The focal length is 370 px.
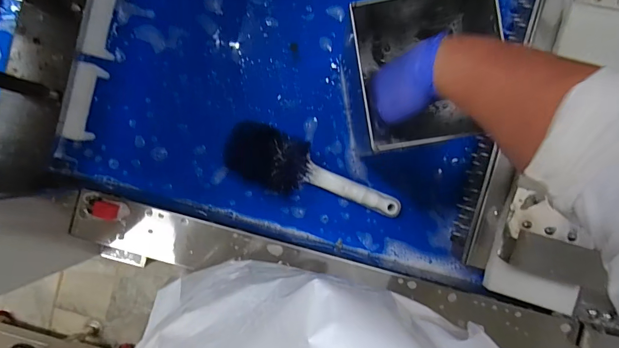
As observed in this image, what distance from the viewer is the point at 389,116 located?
360 mm

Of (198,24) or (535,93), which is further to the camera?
(198,24)

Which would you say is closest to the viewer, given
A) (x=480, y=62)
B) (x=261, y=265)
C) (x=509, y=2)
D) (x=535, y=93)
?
(x=535, y=93)

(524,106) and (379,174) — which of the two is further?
(379,174)

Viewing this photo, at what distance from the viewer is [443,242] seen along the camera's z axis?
529 mm

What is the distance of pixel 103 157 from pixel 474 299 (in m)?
0.56

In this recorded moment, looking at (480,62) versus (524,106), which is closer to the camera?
(524,106)

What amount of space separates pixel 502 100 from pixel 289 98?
1.057 feet

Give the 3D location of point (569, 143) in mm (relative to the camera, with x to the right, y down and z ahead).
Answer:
(174, -20, 244)

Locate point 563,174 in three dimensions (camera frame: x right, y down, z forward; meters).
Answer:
(0.175, 0.000, 0.251)

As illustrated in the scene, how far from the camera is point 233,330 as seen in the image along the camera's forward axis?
0.846 feet

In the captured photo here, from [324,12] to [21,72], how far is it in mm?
400

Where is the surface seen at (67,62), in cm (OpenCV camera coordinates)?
(-29.4, -13.5, 44.3)

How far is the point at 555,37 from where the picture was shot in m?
0.46

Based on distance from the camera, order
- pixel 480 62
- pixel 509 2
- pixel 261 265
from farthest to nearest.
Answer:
pixel 509 2 → pixel 261 265 → pixel 480 62

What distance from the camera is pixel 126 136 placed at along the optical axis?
1.815 ft

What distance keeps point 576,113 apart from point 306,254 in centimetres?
32.8

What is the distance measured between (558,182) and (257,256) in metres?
0.34

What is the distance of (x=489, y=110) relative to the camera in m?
0.29

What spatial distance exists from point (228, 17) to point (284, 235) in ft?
1.10

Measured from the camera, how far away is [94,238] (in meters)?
0.49

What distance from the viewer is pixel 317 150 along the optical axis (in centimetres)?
54.0

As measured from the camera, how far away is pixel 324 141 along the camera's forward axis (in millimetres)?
540
